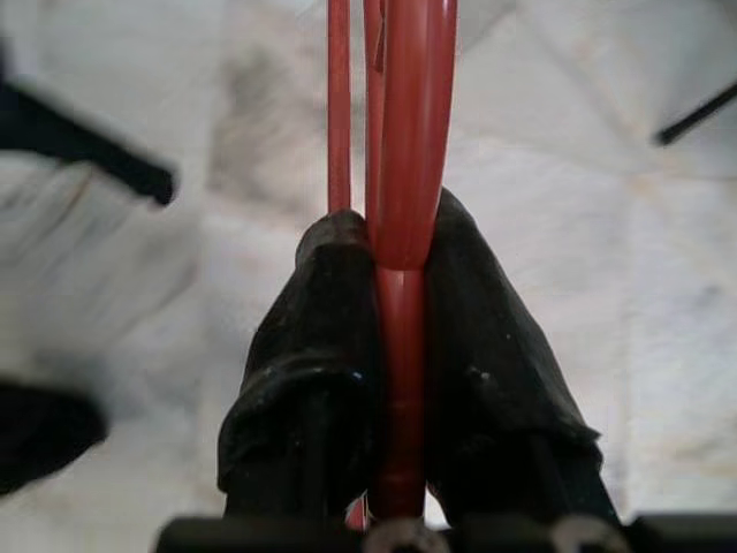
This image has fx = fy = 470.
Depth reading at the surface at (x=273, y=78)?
72.5 cm
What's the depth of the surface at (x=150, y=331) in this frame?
66.5 cm
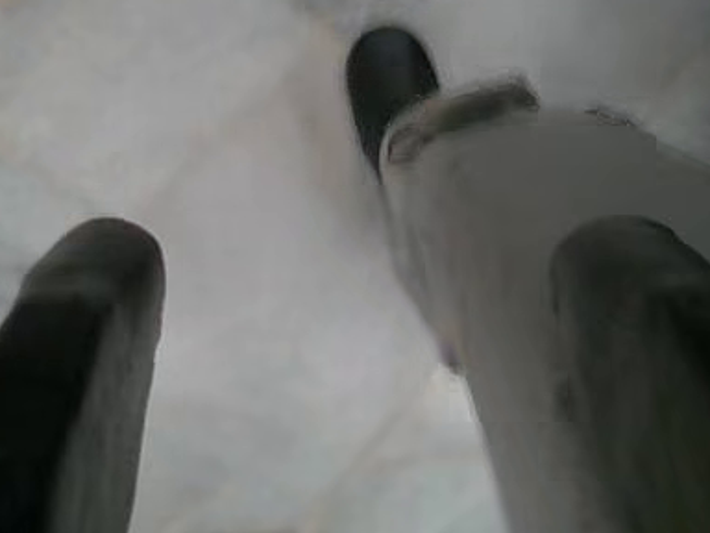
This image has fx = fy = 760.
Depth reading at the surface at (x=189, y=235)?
58.8 cm
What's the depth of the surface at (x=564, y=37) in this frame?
56.3 cm
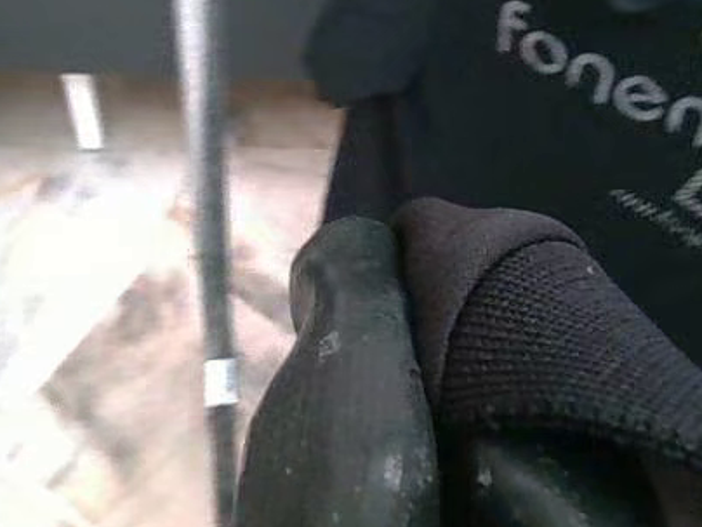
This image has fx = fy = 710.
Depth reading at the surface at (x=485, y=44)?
37.8 cm
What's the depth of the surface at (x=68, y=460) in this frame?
84.5 cm
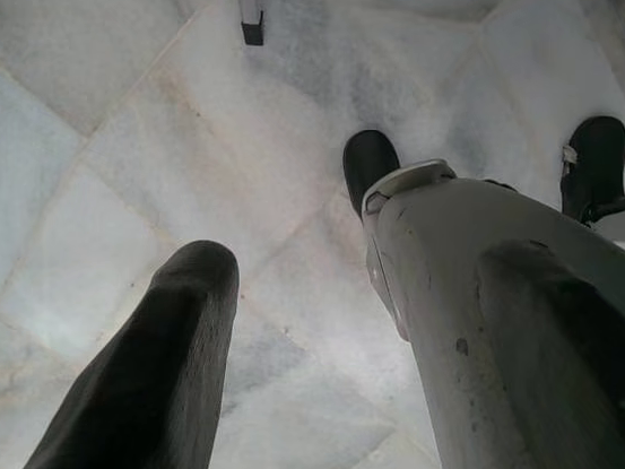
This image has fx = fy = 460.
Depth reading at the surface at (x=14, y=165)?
58.7 cm
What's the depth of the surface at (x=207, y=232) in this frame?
59.6 cm
